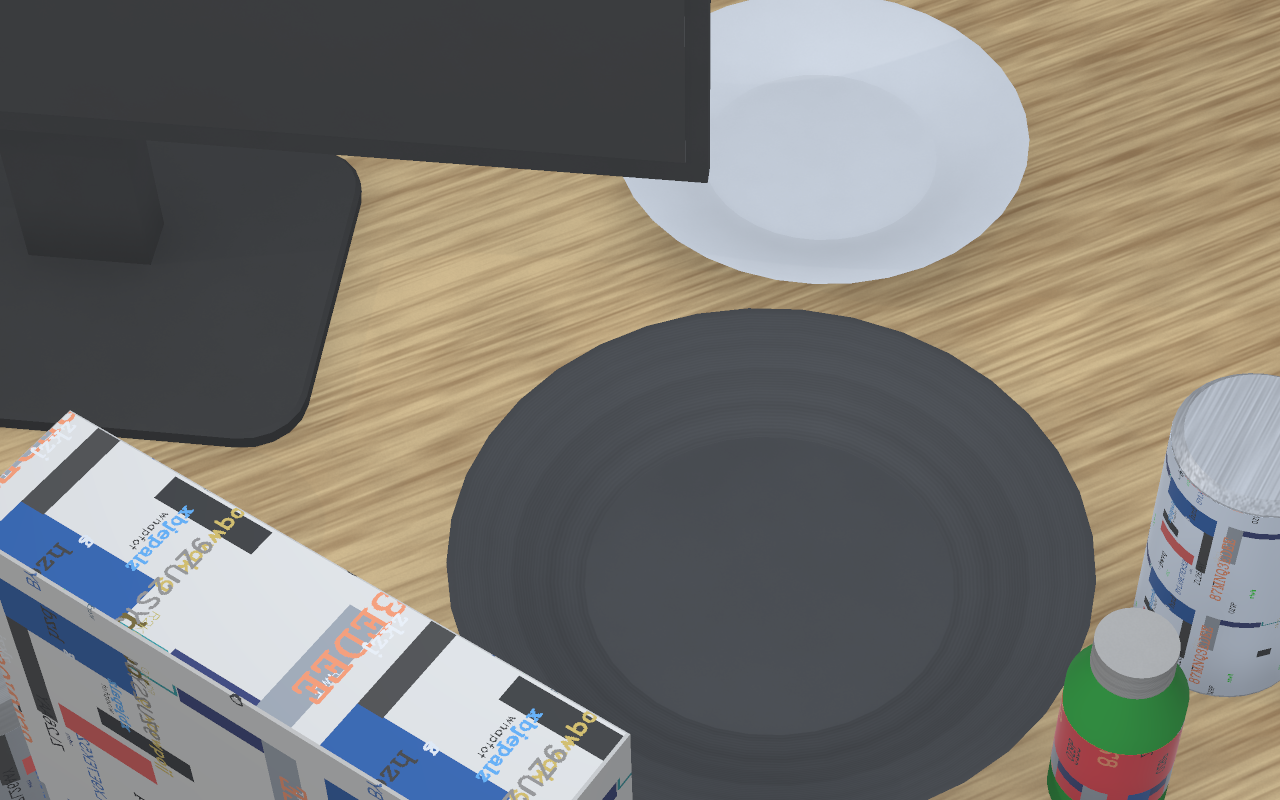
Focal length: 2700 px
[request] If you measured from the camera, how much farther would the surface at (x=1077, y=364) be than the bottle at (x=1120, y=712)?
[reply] 201mm
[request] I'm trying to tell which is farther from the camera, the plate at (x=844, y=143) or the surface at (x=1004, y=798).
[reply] the plate at (x=844, y=143)
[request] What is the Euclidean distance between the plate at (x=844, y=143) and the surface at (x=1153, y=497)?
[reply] 233mm
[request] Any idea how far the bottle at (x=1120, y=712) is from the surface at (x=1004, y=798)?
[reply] 82mm
